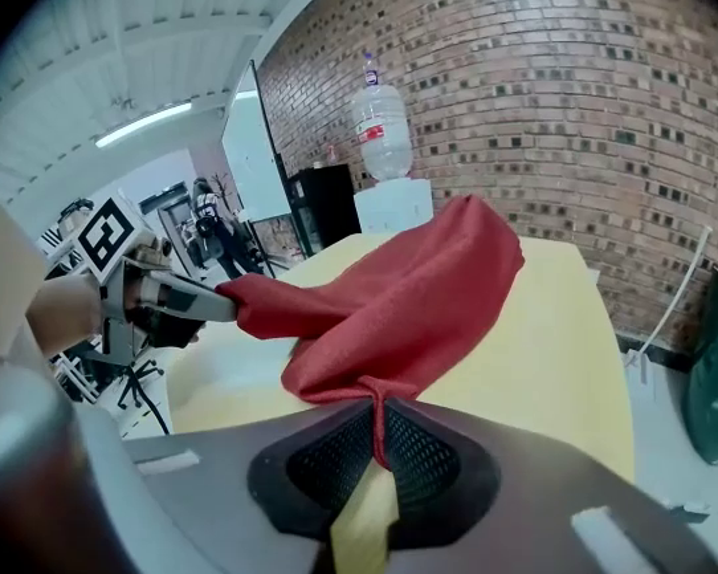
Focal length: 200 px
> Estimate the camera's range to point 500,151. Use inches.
The camera is 27.6 in from point 500,151.
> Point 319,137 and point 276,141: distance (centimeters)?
Best guess: 78.6 cm.
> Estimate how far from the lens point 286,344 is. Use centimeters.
Its depth is about 25.2 cm.
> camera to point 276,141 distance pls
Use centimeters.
Depth: 184.0 cm.
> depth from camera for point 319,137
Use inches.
It's 55.8 in away.
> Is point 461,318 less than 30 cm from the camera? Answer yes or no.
yes
